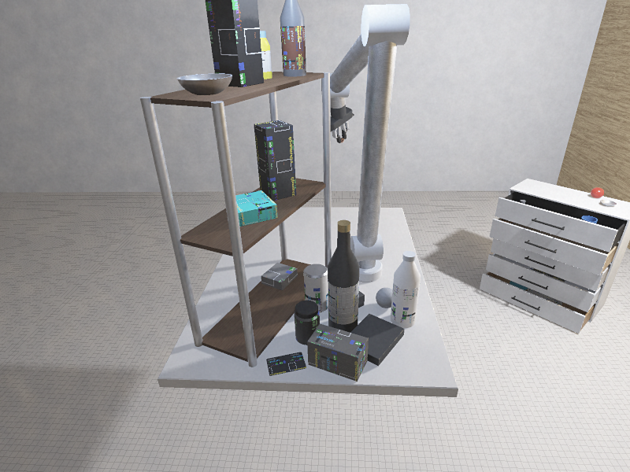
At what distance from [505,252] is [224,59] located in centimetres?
227.5

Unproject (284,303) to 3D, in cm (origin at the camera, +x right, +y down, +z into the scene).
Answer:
(-8.5, 18.8, 111.7)

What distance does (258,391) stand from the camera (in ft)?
6.62

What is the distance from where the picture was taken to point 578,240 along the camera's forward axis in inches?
84.68

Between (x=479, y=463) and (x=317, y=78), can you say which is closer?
(x=317, y=78)

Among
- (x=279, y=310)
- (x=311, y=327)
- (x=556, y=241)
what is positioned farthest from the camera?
(x=556, y=241)

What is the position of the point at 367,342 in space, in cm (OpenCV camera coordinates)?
(11.7, 23.9, 89.6)

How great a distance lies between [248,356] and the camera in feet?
2.99

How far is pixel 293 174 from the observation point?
40.26 inches

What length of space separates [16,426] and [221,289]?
4.920 ft

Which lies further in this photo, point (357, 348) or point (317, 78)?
point (317, 78)

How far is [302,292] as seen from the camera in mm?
1160

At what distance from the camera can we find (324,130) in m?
1.05

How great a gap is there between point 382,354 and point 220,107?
0.63 metres

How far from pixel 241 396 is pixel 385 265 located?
3.806 ft

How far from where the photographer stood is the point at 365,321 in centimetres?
102.2

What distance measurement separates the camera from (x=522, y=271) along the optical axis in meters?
2.48

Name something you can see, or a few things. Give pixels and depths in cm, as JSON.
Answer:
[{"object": "can", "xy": [316, 285], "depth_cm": 104.3}, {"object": "box", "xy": [379, 337], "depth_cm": 97.0}, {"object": "bowl", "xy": [205, 85], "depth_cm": 69.5}]
